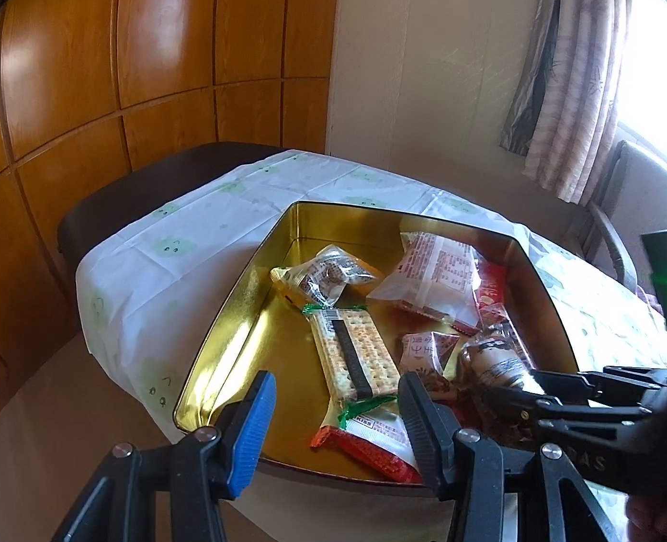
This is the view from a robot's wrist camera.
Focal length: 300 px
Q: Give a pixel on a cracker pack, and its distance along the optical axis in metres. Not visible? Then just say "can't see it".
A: (355, 354), 0.195 meters
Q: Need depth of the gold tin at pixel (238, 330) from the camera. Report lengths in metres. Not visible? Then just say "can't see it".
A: 0.230 meters
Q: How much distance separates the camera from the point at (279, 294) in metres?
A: 0.284 meters
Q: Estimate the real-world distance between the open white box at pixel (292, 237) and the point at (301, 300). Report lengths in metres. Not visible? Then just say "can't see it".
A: can't see it
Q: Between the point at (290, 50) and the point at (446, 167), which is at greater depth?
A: The point at (446, 167)
